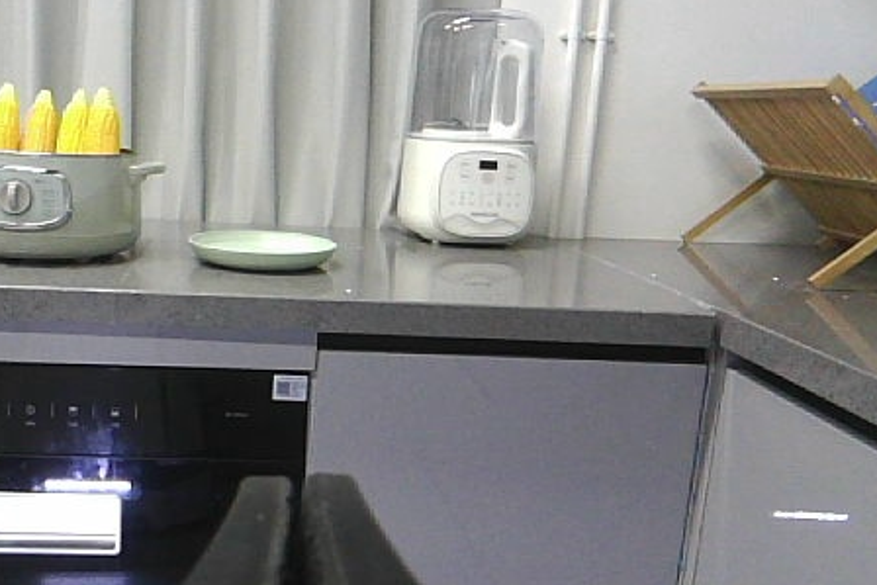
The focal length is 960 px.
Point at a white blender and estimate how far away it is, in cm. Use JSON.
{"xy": [468, 151], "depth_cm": 147.7}
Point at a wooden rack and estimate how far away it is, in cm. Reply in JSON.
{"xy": [817, 135], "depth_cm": 138.3}
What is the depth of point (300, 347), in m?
1.097
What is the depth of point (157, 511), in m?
1.134
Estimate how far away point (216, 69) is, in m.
1.644
